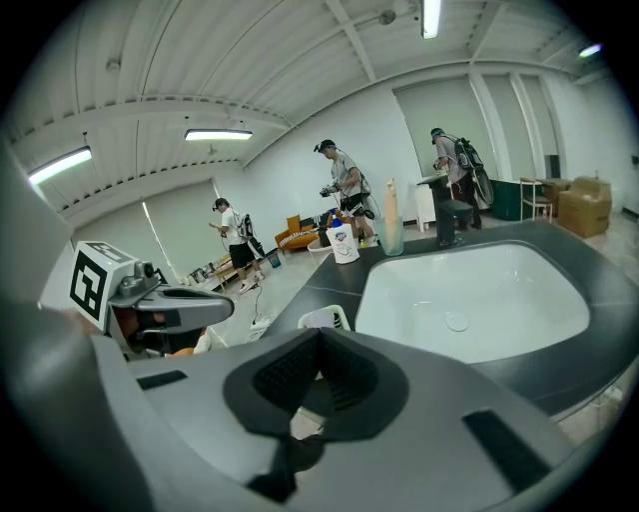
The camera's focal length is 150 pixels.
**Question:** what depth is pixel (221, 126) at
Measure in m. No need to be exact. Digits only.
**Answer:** 1.8

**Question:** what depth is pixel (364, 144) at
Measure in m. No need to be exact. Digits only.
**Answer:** 2.3

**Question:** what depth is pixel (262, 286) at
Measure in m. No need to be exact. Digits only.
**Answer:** 2.4

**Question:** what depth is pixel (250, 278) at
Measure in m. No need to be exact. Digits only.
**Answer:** 2.7

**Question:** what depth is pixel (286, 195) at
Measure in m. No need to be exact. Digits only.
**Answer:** 3.4

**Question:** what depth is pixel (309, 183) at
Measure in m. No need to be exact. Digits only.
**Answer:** 3.1

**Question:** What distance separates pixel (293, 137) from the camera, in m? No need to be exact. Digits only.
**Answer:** 2.7

